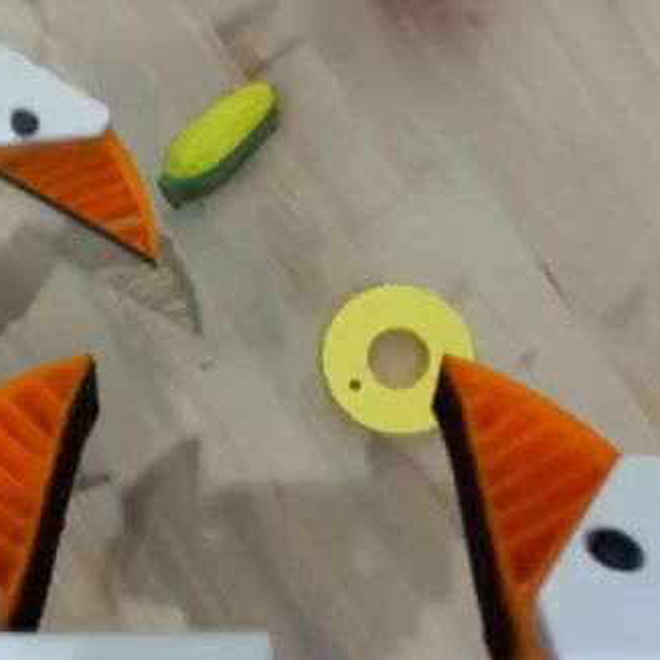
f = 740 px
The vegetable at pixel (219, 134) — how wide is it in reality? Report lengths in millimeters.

My estimate is 39 mm.

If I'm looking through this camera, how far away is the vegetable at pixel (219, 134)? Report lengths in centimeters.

It's about 43.5 cm away.

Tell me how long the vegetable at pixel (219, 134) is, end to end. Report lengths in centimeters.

It measures roughly 9.4 cm.

